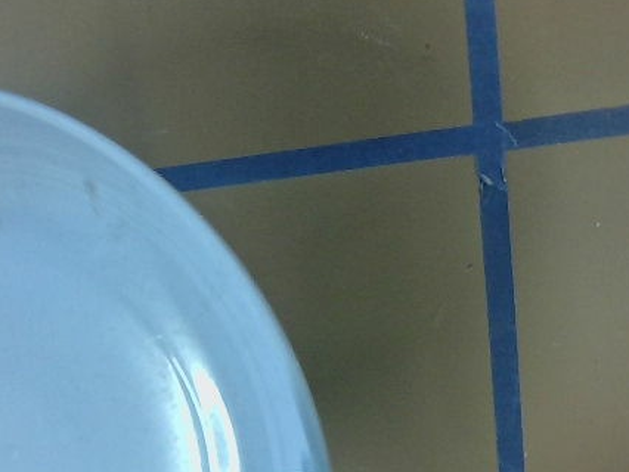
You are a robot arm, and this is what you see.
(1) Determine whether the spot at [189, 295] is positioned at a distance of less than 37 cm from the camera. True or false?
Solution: true
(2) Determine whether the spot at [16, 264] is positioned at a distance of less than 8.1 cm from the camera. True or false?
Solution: false
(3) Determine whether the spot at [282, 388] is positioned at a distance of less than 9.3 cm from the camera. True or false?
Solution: false
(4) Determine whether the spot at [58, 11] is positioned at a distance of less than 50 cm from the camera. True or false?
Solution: true
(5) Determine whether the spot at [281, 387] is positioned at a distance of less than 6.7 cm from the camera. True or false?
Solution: false
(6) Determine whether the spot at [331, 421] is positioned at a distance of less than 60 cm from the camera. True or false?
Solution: true
